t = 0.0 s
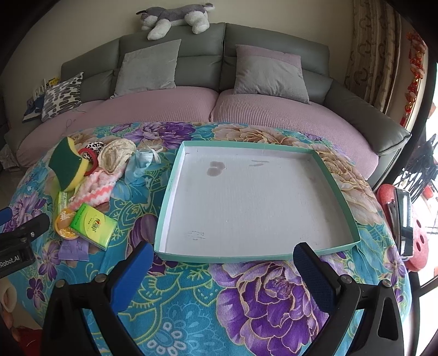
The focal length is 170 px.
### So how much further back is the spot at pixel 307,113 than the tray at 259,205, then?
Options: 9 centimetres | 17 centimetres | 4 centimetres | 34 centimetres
34 centimetres

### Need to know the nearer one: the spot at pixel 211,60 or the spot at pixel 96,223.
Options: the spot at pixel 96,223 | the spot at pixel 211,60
the spot at pixel 96,223

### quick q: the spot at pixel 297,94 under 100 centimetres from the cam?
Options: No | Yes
Yes

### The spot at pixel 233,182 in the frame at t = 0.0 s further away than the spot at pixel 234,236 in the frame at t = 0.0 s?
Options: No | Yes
Yes

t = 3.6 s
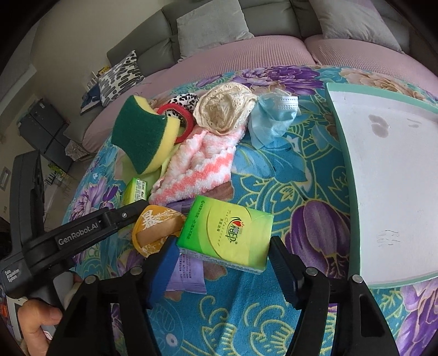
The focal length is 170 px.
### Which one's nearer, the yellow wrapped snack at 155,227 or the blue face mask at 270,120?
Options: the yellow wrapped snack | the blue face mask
the yellow wrapped snack

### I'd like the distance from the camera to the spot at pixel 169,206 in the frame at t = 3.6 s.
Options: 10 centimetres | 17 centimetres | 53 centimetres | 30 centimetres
17 centimetres

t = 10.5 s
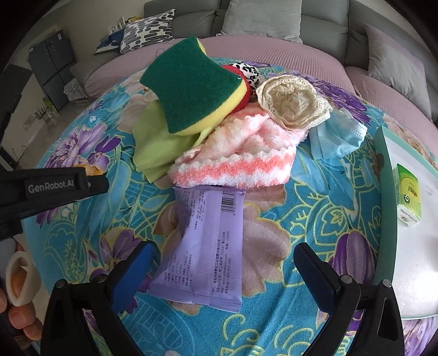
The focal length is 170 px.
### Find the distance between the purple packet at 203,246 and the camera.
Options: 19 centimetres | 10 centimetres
10 centimetres

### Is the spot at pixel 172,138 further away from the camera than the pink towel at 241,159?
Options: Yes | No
Yes

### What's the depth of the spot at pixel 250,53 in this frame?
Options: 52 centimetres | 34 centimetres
34 centimetres

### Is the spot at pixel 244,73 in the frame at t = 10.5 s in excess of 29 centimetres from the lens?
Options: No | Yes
No

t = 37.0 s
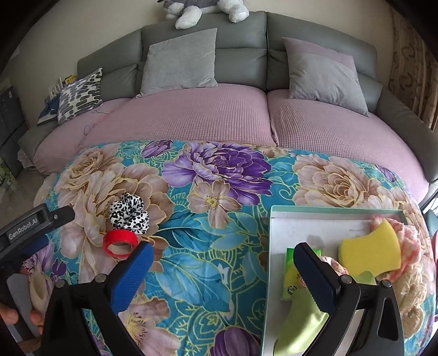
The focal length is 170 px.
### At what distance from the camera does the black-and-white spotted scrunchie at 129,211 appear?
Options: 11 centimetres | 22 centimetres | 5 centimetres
22 centimetres

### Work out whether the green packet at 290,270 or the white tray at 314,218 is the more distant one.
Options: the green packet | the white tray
the white tray

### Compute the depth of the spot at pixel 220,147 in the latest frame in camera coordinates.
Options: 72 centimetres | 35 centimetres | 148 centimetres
35 centimetres

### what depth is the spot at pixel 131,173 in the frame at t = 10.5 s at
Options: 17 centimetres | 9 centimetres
17 centimetres

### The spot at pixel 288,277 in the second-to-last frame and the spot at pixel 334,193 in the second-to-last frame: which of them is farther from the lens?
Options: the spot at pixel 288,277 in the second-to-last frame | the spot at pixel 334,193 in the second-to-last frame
the spot at pixel 334,193 in the second-to-last frame

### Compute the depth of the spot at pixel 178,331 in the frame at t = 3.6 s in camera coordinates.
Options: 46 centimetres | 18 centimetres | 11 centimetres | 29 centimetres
11 centimetres

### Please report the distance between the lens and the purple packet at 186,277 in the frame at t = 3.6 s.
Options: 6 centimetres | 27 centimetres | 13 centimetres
13 centimetres

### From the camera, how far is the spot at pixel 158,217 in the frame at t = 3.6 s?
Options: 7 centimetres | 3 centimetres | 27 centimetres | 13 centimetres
13 centimetres

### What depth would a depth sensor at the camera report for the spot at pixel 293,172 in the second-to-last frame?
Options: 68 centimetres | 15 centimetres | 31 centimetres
15 centimetres

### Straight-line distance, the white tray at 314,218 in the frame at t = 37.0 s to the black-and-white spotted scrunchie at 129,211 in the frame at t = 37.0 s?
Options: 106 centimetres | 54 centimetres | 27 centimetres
27 centimetres

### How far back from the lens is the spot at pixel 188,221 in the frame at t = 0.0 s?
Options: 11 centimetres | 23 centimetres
23 centimetres

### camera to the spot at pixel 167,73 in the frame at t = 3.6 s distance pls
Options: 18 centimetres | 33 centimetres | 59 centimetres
59 centimetres

